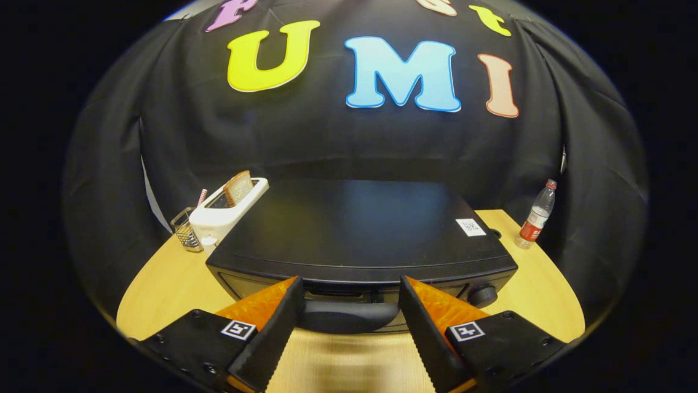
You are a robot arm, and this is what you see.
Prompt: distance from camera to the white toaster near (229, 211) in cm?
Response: The distance between the lens and the white toaster near (229, 211) is 29.8 centimeters.

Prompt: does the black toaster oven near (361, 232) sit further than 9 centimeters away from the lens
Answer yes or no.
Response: yes

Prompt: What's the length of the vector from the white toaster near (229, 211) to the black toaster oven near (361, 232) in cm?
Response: Straight-line distance, the white toaster near (229, 211) to the black toaster oven near (361, 232): 23.3 centimeters.

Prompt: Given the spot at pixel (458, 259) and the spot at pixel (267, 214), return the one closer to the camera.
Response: In the comparison between the spot at pixel (458, 259) and the spot at pixel (267, 214), the closer to the camera is the spot at pixel (458, 259).

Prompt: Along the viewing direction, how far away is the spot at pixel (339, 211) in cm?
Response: In this image, the depth of the spot at pixel (339, 211) is roughly 25.2 centimeters.

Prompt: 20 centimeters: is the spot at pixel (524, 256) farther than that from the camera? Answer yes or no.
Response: yes

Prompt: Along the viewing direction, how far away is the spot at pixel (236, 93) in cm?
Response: From the lens, the spot at pixel (236, 93) is about 47.3 centimeters away.

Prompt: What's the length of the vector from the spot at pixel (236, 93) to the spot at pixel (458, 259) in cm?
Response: The spot at pixel (236, 93) and the spot at pixel (458, 259) are 70.1 centimeters apart.

